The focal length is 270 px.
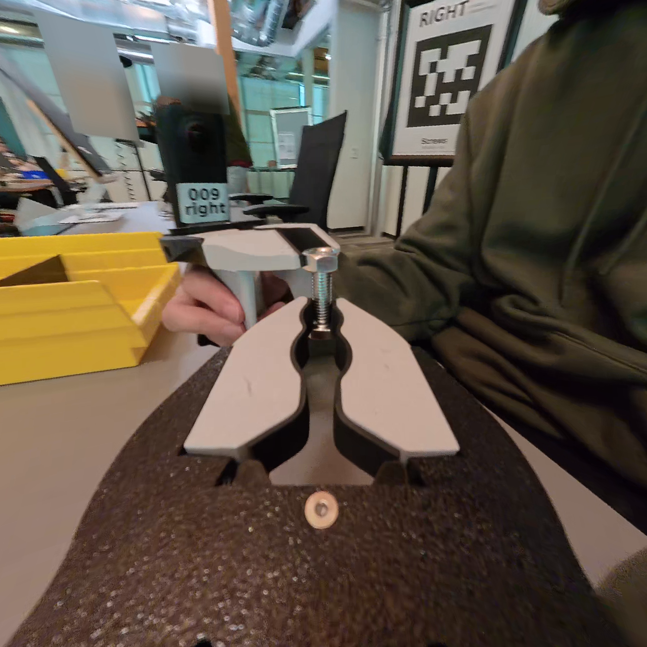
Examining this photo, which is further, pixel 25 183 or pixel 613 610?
pixel 25 183

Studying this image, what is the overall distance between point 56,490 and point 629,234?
46.6 centimetres

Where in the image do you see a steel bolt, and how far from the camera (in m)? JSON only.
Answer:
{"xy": [320, 290], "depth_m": 0.124}

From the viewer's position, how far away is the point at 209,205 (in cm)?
22.3

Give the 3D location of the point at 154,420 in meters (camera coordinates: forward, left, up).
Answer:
(0.069, 0.043, -0.025)

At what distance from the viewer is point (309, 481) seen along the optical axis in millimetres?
187

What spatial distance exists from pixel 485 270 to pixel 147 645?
0.383 meters

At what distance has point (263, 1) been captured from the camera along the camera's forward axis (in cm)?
302.3

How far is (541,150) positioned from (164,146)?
33.0cm

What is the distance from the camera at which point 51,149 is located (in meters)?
4.653

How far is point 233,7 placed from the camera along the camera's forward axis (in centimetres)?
304.7

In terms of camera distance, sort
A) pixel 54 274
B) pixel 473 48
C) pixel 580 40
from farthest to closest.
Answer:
1. pixel 473 48
2. pixel 54 274
3. pixel 580 40

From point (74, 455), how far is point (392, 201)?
410.7cm

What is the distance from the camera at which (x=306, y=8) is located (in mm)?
3490

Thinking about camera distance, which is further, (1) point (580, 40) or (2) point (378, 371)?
(1) point (580, 40)

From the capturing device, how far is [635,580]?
14.2 cm

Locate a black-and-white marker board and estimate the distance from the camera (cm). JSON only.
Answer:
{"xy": [448, 77], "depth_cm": 57.8}

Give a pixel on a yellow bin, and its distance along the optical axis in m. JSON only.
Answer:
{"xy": [70, 308], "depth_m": 0.239}

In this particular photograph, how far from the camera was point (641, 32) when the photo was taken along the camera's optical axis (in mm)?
206

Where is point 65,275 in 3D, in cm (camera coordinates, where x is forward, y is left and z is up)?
(38.9, 37.0, 6.9)

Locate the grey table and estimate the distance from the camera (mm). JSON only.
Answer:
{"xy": [70, 437], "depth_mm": 216}
